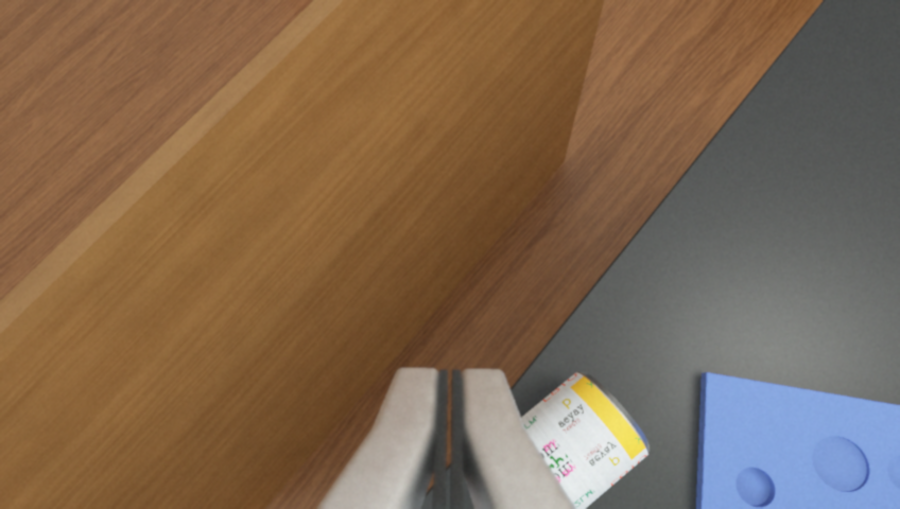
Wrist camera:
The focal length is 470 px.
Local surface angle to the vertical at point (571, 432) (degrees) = 72 degrees
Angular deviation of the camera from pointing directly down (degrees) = 18 degrees
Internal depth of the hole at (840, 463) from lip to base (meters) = 0.003 m
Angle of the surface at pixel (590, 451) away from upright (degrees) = 82 degrees
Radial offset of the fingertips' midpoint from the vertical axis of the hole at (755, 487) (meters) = 0.207 m
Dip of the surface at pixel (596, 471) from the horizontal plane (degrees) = 30 degrees
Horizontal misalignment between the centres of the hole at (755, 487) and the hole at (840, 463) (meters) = 0.065 m
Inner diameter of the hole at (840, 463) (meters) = 0.039 m
